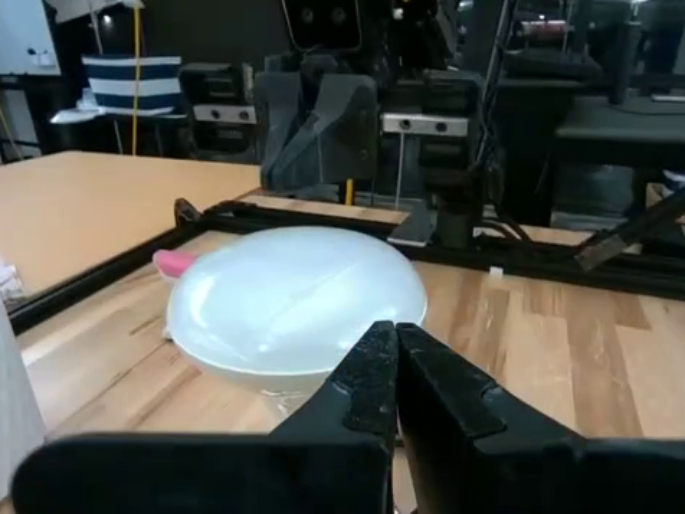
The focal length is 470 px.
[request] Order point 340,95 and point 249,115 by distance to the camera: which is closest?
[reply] point 340,95
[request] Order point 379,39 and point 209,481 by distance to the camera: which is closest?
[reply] point 209,481
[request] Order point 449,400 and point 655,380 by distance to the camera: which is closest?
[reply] point 449,400
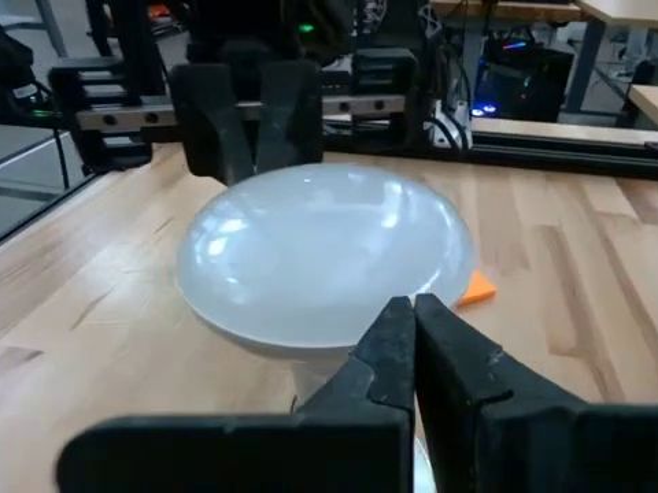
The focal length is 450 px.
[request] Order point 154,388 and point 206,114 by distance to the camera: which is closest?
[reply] point 206,114
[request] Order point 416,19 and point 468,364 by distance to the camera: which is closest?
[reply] point 468,364
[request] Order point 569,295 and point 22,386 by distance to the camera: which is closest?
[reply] point 22,386
